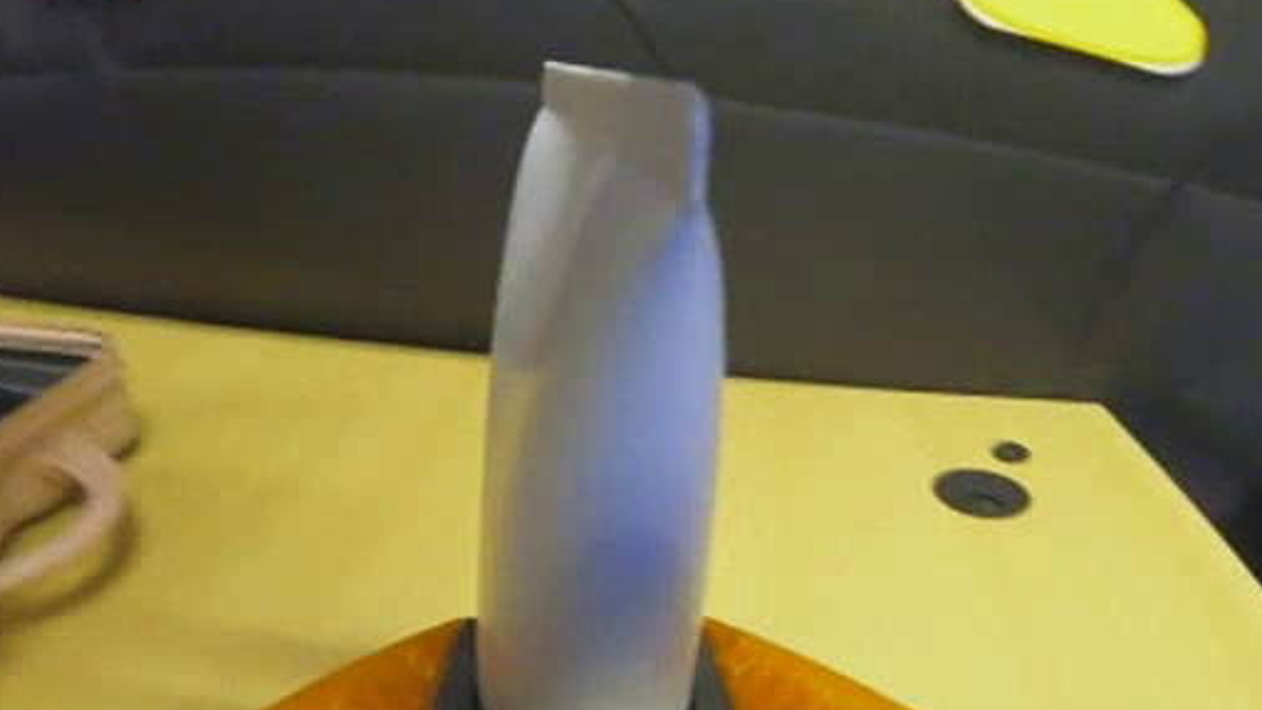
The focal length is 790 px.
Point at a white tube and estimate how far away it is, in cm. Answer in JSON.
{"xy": [605, 335], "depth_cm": 8.8}
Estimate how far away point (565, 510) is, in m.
0.09
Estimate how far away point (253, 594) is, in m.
0.28
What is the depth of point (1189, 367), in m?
0.43
